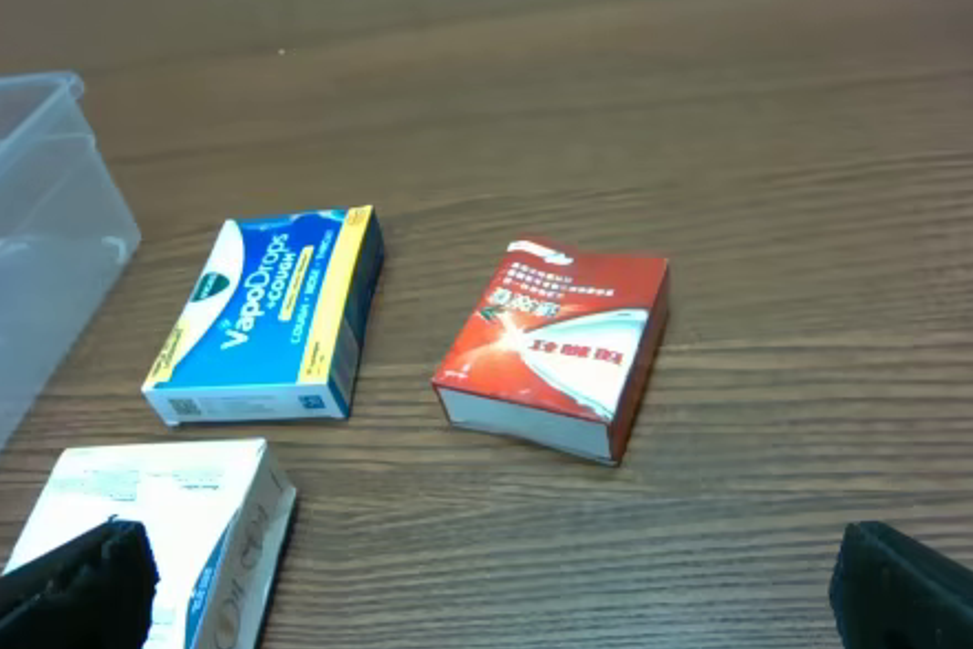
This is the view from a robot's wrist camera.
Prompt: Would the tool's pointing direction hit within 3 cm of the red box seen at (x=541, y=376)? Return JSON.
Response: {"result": false}

